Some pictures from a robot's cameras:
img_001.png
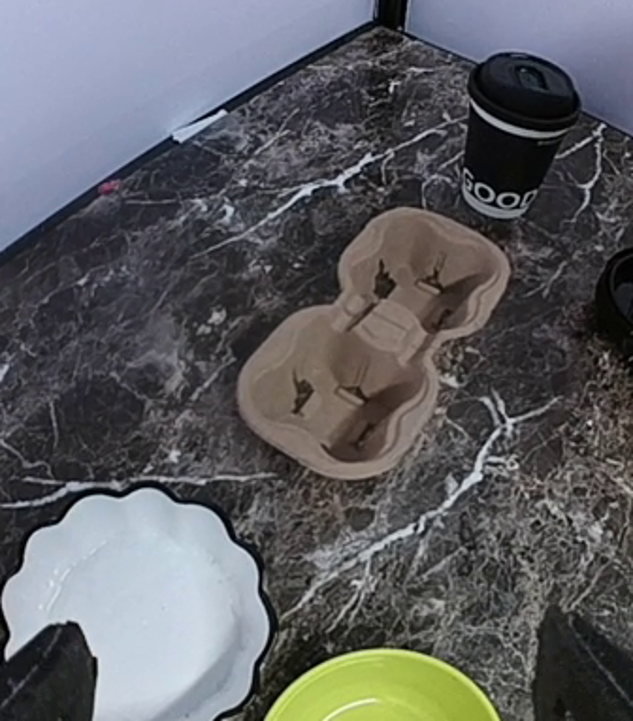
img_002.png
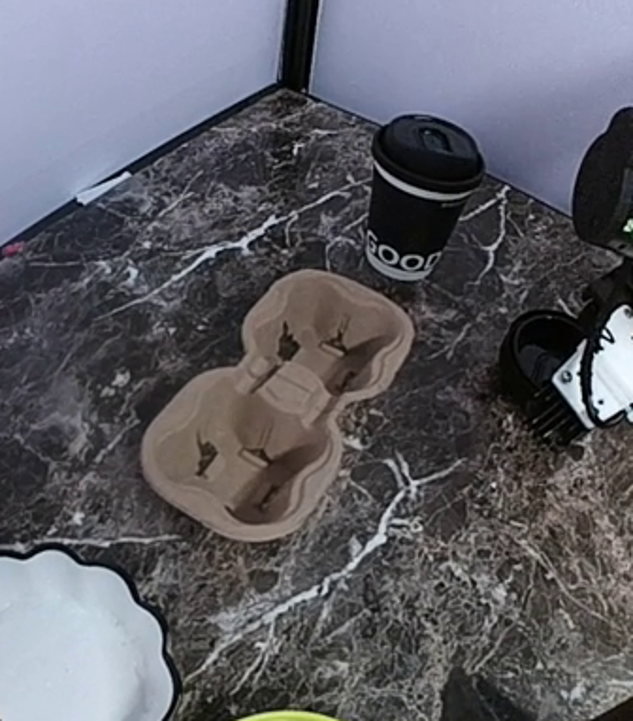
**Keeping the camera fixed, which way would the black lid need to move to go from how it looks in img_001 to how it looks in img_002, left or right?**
left

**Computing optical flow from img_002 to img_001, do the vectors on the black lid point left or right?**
right

